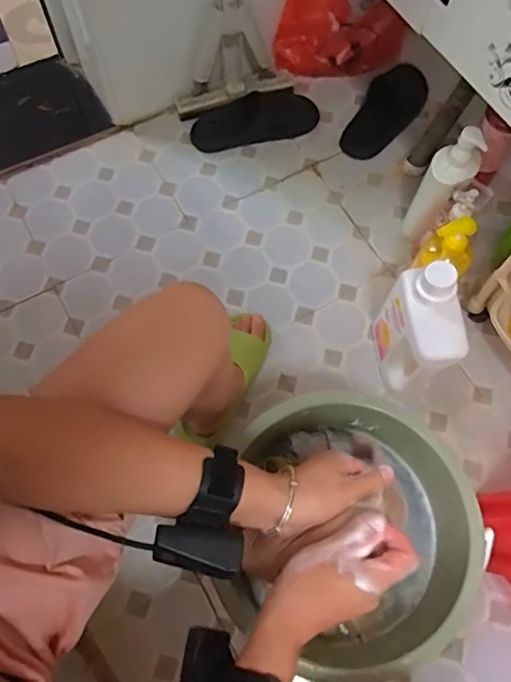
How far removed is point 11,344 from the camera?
3.236 feet

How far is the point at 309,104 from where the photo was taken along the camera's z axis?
3.887 feet

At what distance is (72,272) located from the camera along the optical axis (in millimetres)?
1044

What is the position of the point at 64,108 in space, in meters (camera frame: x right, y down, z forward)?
(-0.407, -0.496, 1.144)

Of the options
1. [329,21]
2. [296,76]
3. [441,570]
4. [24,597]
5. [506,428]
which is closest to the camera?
[24,597]

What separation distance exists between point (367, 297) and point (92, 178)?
614 millimetres

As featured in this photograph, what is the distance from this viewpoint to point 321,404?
683 millimetres

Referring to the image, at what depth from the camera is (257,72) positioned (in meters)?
1.144

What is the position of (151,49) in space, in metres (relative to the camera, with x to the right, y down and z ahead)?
(-0.236, -0.662, 1.217)

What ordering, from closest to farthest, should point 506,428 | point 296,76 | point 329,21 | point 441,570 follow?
1. point 441,570
2. point 506,428
3. point 329,21
4. point 296,76

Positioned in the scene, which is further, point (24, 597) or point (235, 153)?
point (235, 153)

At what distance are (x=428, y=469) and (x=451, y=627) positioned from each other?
0.224m

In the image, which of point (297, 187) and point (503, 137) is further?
point (297, 187)

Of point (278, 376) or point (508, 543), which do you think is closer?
point (508, 543)

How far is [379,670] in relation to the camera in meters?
0.576

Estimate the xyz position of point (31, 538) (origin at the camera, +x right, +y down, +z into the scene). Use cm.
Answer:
(-18.1, 15.9, 43.2)

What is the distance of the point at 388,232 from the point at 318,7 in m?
0.462

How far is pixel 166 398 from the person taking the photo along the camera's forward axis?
0.467 meters

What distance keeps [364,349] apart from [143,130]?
0.671 metres

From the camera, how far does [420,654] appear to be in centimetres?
57.8

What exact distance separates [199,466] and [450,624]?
365 mm

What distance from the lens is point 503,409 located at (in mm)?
959

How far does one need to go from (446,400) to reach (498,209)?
0.428 metres
